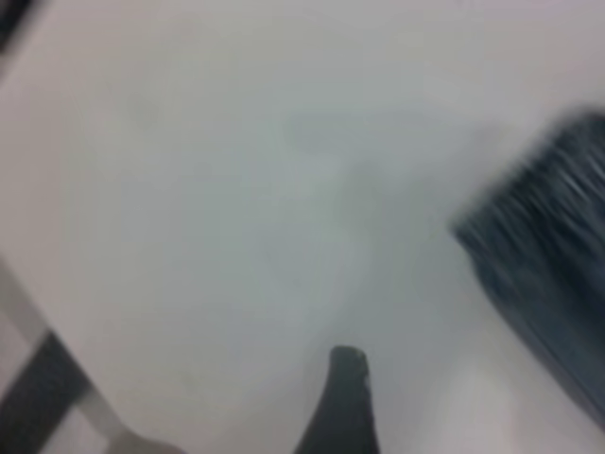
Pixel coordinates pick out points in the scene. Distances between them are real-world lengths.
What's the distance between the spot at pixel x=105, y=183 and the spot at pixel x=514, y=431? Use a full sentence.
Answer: The estimated distance from the spot at pixel x=514, y=431 to the spot at pixel x=105, y=183 is 34 cm.
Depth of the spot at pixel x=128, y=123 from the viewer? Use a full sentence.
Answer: Judging by eye, the spot at pixel x=128, y=123 is 46 cm from the camera.
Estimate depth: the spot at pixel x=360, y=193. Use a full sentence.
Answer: The depth of the spot at pixel x=360, y=193 is 34 cm.
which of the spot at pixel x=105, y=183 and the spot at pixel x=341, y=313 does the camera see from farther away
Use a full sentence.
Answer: For the spot at pixel x=105, y=183 versus the spot at pixel x=341, y=313, the deeper object is the spot at pixel x=105, y=183.
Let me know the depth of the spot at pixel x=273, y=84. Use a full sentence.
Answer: The depth at the spot at pixel x=273, y=84 is 39 cm.
